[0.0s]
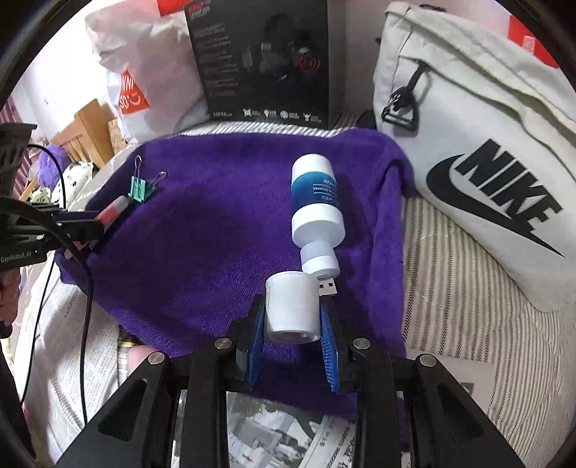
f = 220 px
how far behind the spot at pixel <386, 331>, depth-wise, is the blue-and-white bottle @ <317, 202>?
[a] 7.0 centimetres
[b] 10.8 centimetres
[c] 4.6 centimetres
c

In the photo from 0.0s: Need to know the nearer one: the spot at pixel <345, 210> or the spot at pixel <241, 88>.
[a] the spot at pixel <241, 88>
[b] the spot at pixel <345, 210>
b

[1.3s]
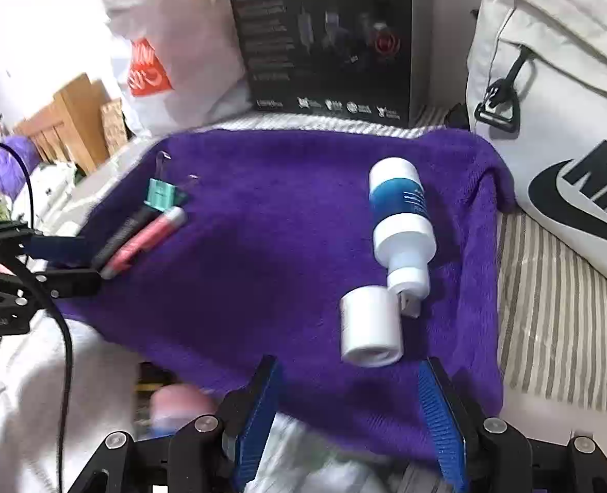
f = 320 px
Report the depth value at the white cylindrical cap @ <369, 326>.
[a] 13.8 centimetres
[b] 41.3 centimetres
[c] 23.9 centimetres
a

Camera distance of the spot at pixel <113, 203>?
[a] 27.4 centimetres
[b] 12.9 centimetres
a

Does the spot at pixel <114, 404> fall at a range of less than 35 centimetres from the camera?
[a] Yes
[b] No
a

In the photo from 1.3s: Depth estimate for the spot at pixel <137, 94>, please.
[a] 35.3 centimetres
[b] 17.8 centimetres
a

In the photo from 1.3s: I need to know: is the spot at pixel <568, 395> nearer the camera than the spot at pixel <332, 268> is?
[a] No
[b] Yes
b

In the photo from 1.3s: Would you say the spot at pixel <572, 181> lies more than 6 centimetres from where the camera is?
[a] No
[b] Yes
b

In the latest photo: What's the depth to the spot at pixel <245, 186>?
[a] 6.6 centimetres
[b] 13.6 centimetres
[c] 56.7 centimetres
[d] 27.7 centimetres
d

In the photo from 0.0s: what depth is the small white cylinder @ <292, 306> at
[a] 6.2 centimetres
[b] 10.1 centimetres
b

